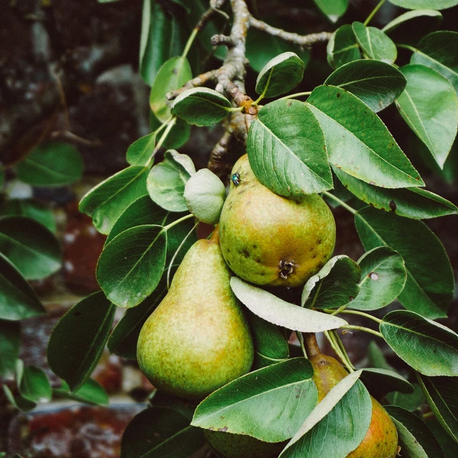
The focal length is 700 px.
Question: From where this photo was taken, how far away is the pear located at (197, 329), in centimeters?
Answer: It's about 40.9 centimeters away.

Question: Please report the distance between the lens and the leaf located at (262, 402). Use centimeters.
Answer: 40.0 centimeters from the camera.

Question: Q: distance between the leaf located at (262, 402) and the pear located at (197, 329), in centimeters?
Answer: It's about 5.7 centimeters.

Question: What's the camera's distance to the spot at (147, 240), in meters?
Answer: Roughly 0.453 meters.

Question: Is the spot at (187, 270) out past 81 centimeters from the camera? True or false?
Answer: False

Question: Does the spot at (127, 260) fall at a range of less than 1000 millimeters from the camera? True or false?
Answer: True

